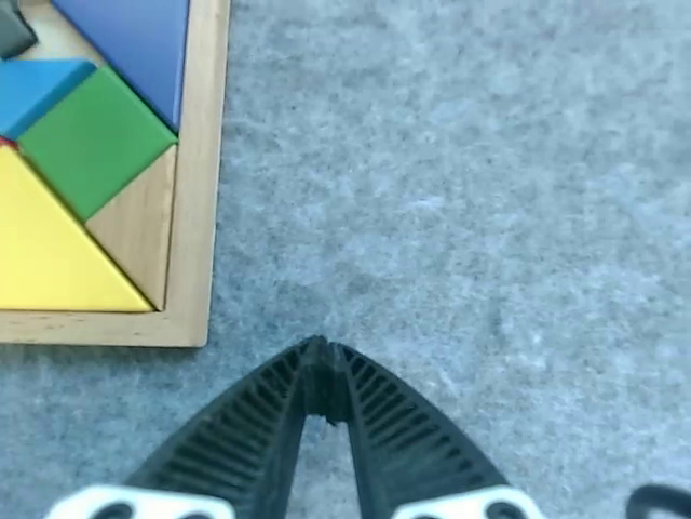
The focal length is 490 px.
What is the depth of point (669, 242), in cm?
13.9
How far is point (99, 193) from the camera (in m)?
0.139
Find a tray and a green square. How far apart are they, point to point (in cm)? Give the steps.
Tray: pixel (206, 162), depth ~ 14.2 cm
Green square: pixel (92, 142), depth ~ 14.1 cm
Difference in the image plane ~ 3.3 cm
Depth difference = 14.2 - 14.1 = 0.1 cm
Total distance = sqrt(difference in the image plane**2 + depth difference**2) = sqrt(3.3**2 + 0.1**2) = 3.3 cm
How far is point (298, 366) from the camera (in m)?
0.114
